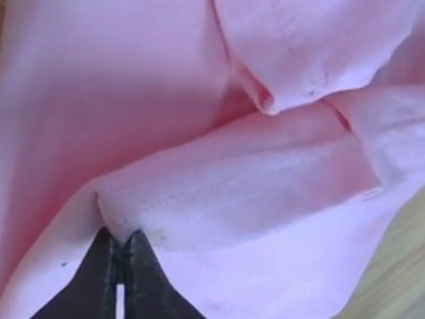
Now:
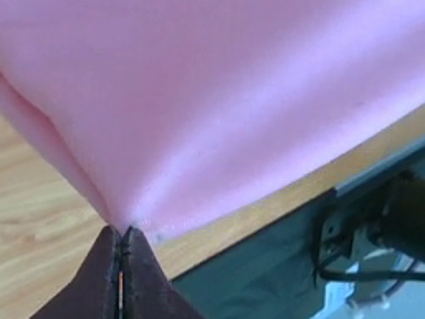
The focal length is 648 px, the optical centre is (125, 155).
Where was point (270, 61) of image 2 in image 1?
out of view
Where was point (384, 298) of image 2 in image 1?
out of view
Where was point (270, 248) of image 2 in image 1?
out of view
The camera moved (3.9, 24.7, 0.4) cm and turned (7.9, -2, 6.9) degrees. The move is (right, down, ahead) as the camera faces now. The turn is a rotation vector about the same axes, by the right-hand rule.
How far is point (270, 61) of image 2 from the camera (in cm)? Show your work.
Same point in image 1: out of view, so can't triangulate
Depth ≈ 17.5 cm
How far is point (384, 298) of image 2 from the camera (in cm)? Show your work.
Same point in image 1: out of view, so can't triangulate
Depth ≈ 59.3 cm
